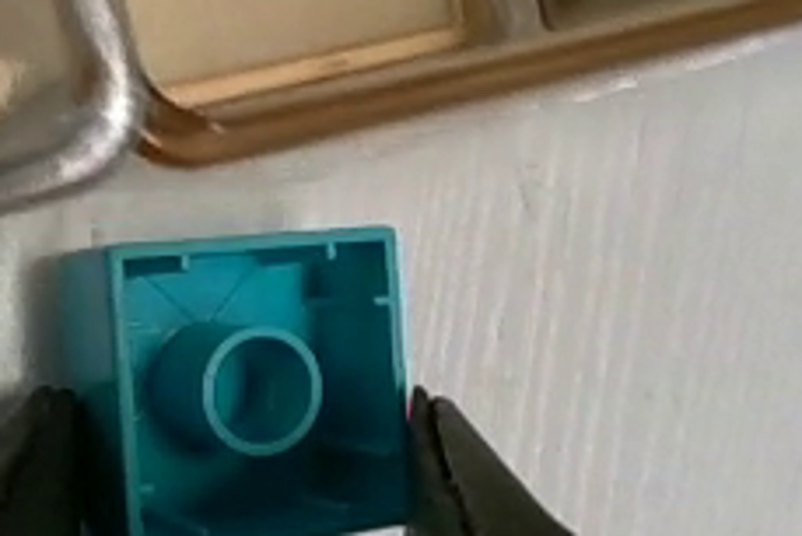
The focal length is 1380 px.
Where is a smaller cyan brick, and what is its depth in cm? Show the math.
Position in the image: (236, 362)
Edges: (88, 409), (402, 385)
Size in pixels = sqrt((402 - 88)**2 + (409 - 385)**2) = 315 px
True size ~ 3.3 cm
Depth = focal length * true size / size in pixels = 1380 * 3.3 / 315 = 14.5 cm
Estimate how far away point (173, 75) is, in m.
0.158
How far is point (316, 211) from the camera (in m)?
0.168
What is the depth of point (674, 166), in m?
0.190
